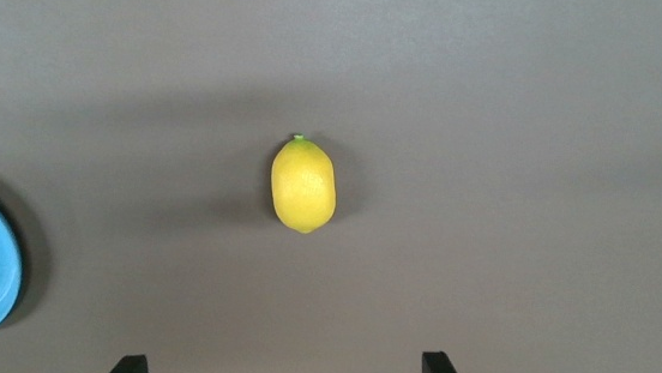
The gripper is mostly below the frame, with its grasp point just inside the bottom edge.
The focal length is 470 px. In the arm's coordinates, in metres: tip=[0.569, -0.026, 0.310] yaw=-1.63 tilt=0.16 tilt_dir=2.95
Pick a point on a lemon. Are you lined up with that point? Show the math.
Lemon: at (302, 167)
Spot straight below the gripper: (307, 177)
Gap right in the image ~ -0.004 m
Gap up in the image ~ 0.008 m
Image right, in the arm's axes = (cos(yaw), sin(yaw)) = (cos(-1.63), sin(-1.63)) = (-0.059, -0.998)
Image up, in the arm's axes = (-sin(yaw), cos(yaw)) = (0.998, -0.059)
Move = gap right * image right + gap up * image up = -0.004 * (-0.059, -0.998) + 0.008 * (0.998, -0.059) = (0.008, 0.004) m
New position = tip + move = (0.569, -0.026) + (0.008, 0.004) = (0.577, -0.022) m
Distance to move = sqrt(0.008**2 + 0.004**2) = 0.009 m
Lined up (within 0.02 m)? 0.009 < 0.02, so yes
